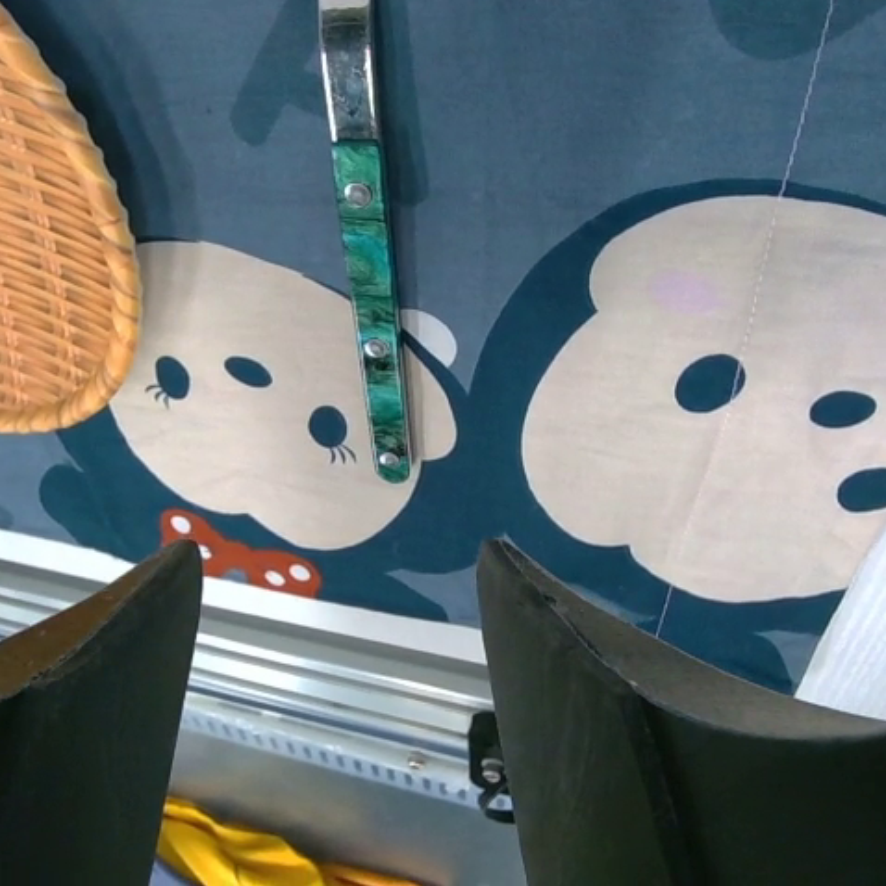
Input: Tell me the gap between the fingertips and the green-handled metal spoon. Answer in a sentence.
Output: I'd put it at 74 millimetres.
